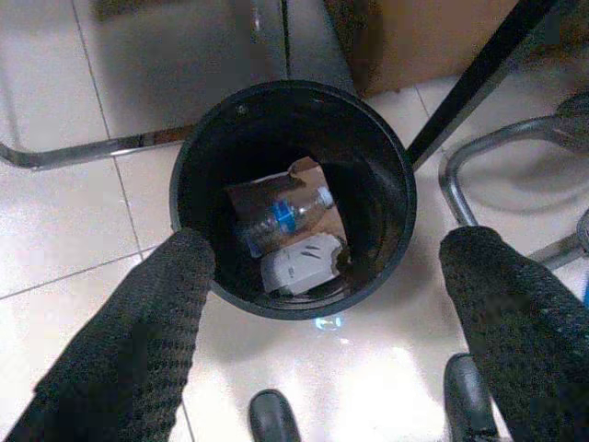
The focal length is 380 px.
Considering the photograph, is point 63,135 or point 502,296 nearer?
point 502,296

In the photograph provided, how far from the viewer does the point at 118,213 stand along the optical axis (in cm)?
62.7

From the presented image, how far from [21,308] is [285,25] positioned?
0.596 metres

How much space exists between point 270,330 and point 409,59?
0.485 metres

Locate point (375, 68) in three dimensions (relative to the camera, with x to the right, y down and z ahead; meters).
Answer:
(0.120, -0.247, 0.595)

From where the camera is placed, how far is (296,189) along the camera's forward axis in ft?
1.912

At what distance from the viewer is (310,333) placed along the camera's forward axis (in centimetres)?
60.7

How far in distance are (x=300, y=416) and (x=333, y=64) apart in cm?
61.3

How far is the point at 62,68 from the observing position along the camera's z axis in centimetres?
65.6

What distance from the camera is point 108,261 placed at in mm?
614

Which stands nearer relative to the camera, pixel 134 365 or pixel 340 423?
pixel 134 365

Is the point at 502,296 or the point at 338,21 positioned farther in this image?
the point at 338,21

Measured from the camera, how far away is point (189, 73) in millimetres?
666

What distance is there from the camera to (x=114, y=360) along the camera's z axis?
59 millimetres

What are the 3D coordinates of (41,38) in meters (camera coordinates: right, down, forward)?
(-0.472, -0.336, 0.666)

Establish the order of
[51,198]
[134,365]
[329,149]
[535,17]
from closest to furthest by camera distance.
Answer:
1. [134,365]
2. [535,17]
3. [329,149]
4. [51,198]

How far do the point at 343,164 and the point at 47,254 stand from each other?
50.9cm

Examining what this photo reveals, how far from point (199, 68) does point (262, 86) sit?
12.97 inches

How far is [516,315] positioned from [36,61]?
2.758 ft

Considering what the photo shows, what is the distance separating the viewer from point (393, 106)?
68.4 centimetres

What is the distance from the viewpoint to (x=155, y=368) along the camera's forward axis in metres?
0.066

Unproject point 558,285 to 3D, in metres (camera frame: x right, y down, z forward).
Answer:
(0.047, 0.012, 0.067)

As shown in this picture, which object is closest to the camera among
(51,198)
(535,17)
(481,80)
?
(535,17)
